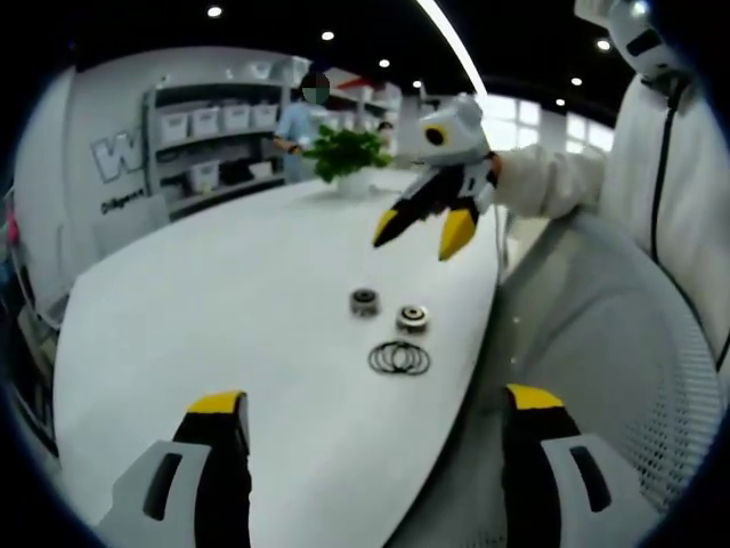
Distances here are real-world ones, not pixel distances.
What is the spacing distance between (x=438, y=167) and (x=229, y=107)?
2303 mm

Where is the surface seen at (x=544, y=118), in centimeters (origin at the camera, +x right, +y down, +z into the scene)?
(341.6, -320.0, 302.4)

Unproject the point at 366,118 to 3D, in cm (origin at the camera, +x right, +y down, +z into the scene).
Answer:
(-6.7, -267.8, 335.4)

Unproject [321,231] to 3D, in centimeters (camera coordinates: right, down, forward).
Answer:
(-12.7, -12.7, 60.2)

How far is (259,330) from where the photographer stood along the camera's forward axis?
0.29 m

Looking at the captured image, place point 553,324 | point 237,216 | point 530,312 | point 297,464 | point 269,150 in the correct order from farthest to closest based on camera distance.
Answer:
point 269,150 → point 237,216 → point 530,312 → point 553,324 → point 297,464

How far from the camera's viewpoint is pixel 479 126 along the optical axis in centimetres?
21.1

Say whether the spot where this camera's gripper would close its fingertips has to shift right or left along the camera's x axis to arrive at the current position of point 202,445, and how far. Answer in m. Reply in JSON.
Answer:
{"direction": "left", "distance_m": 0.062}

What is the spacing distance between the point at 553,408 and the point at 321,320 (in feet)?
0.93

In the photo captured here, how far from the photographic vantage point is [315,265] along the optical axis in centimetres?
44.4

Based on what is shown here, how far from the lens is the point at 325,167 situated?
0.86 meters

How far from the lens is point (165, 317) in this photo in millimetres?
292

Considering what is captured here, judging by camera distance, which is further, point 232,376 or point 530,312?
point 530,312

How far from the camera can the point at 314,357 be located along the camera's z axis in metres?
0.26

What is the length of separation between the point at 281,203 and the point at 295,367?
81.7 cm

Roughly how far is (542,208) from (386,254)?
1.011 feet

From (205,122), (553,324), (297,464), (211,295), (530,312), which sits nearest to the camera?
(297,464)

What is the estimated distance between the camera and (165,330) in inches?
10.54

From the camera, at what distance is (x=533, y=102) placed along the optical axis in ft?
9.80

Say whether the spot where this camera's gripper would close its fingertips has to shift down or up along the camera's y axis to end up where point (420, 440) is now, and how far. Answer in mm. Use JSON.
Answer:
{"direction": "down", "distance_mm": 80}

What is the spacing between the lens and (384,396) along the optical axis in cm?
21.7

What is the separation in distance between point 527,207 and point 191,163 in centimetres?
280.2

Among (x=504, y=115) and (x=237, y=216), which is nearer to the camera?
(x=237, y=216)

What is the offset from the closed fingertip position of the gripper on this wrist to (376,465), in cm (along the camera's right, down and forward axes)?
(0.2, 9.1, 4.1)

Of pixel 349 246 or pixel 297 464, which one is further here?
pixel 349 246

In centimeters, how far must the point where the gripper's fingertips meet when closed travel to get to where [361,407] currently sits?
11.0

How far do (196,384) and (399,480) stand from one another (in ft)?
0.76
